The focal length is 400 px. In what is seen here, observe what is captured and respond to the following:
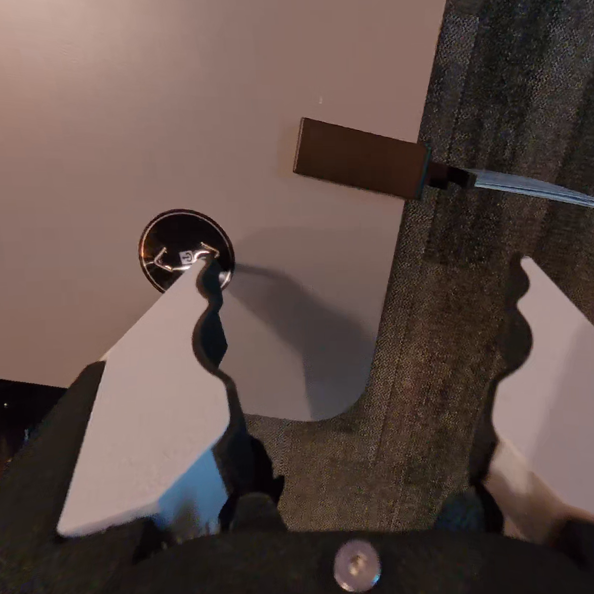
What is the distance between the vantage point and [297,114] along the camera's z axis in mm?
144

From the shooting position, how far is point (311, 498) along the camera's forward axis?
1.143 metres

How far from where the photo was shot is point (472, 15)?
0.727 meters

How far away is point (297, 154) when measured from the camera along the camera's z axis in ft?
0.478

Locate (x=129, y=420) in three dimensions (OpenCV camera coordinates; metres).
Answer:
(-0.029, 0.022, 0.078)

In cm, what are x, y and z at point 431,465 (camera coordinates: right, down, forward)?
(38.4, 46.4, 105.2)

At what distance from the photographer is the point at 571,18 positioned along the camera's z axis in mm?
695

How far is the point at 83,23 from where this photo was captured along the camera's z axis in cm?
14.7

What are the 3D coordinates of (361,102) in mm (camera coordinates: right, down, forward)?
(25, -69, 139)

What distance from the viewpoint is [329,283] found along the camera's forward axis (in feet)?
0.528

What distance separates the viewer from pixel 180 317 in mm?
103

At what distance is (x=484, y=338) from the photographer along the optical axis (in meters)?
0.921
